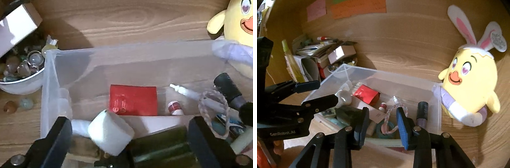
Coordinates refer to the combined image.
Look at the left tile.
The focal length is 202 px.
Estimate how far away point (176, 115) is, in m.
0.213
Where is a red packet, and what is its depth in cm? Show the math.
Pixel: (132, 99)
Opposite edges: (109, 99), (157, 101)
Apparent span = sqrt((157 - 109)**2 + (101 - 99)**2) = 48 px
Physical span ~ 5.5 cm
Distance from the camera = focal length * physical span / apparent span = 202 * 5.5 / 48 = 23.1 cm
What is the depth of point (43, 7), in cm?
26.4
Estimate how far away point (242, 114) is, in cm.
13.3
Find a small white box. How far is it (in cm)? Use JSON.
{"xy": [9, 32], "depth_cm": 19.7}
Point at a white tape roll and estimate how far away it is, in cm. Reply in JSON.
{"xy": [110, 133], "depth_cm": 16.4}
